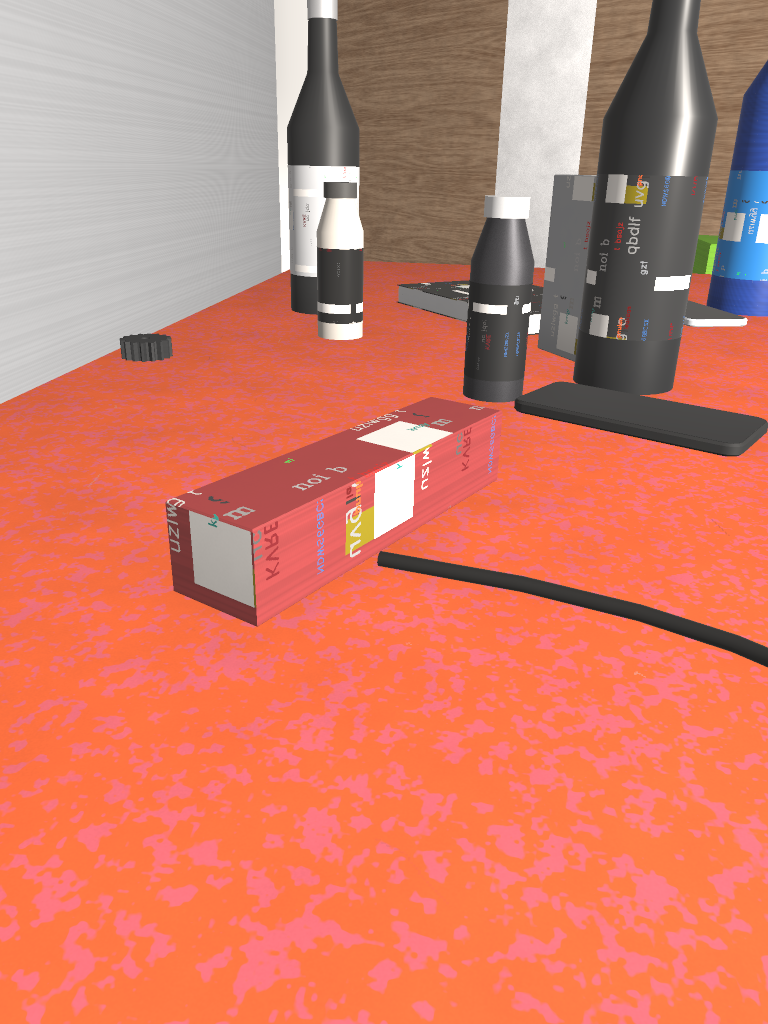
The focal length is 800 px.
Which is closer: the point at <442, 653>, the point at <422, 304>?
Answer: the point at <442, 653>
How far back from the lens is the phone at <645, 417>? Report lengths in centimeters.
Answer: about 51.3 cm
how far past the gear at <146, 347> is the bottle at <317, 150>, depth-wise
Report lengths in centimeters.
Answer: about 15.7 cm
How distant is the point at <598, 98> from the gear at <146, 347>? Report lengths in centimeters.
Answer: about 378.3 cm
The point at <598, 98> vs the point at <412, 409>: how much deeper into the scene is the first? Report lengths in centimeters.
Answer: about 335.0 cm
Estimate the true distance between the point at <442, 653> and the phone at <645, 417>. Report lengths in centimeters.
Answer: about 30.0 cm
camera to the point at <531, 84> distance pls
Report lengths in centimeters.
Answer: about 195.9 cm
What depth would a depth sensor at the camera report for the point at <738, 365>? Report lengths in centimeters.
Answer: about 69.4 cm
